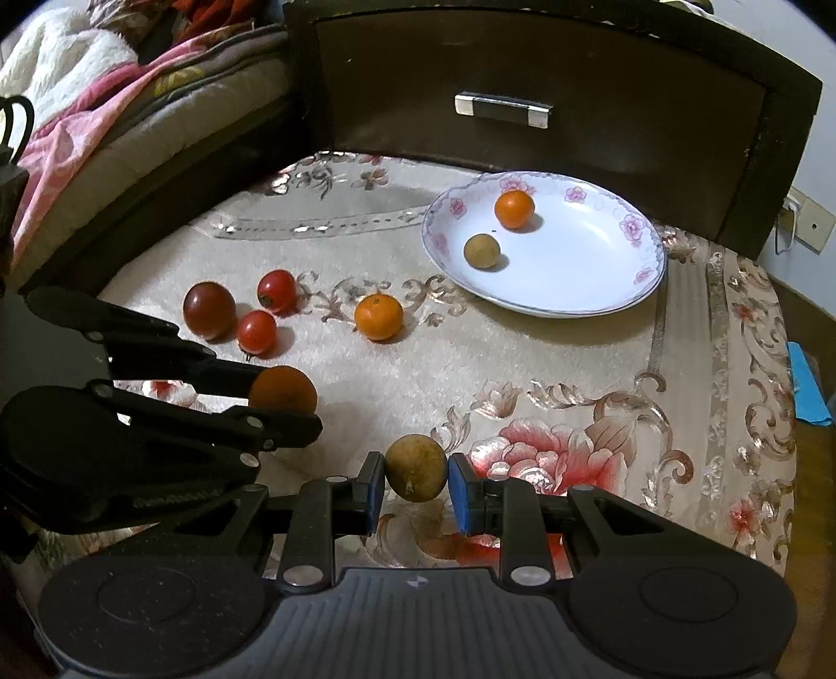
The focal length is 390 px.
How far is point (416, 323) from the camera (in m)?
0.26
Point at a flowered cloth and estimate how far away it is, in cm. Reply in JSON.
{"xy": [575, 392], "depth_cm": 21.1}
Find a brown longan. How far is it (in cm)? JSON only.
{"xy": [416, 466], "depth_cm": 13.2}
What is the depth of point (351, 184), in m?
0.38
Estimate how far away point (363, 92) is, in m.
0.34
